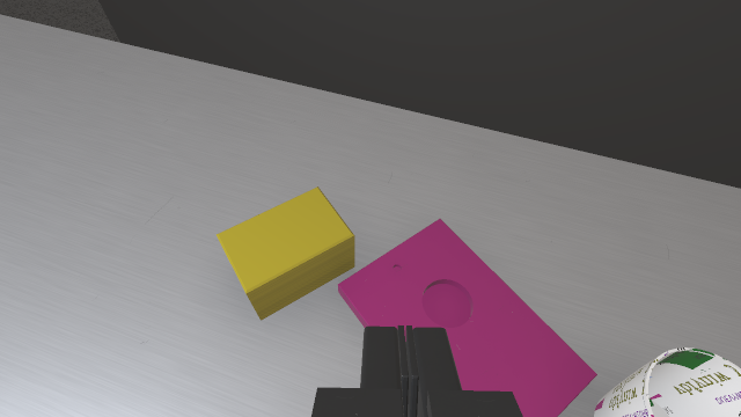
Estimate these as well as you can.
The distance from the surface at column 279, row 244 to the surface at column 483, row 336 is 5 in.
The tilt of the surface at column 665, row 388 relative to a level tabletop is 83 deg.
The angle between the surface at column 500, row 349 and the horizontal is 0 deg.
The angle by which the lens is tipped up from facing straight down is 36 deg.
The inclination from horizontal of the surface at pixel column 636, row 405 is 85 deg.
